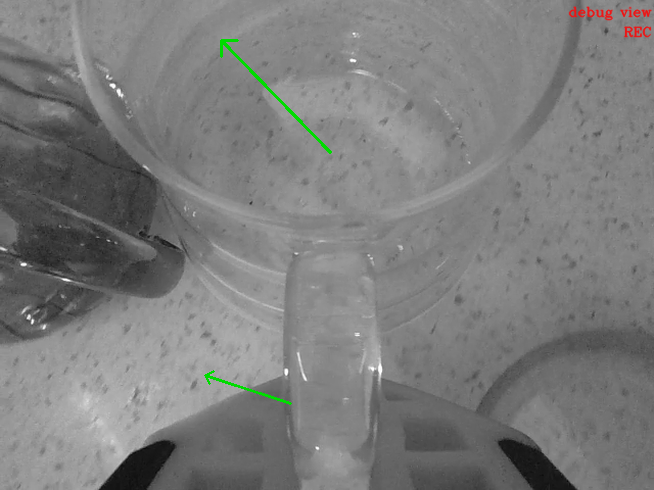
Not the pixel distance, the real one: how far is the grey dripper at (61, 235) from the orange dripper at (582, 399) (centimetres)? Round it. about 18 centimetres
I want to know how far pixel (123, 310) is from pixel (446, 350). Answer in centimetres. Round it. about 13 centimetres
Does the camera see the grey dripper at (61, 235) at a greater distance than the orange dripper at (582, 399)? no
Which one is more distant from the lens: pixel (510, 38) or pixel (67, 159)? pixel (510, 38)
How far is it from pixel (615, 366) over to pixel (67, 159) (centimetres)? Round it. about 20 centimetres
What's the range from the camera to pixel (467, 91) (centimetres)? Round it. about 16 centimetres
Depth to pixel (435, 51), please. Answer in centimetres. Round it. about 17 centimetres
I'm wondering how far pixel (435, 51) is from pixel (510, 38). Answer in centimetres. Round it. about 3 centimetres
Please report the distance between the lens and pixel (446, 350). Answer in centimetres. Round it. about 15 centimetres
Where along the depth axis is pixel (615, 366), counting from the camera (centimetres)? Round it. about 14 centimetres
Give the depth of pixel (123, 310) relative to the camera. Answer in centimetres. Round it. about 16 centimetres
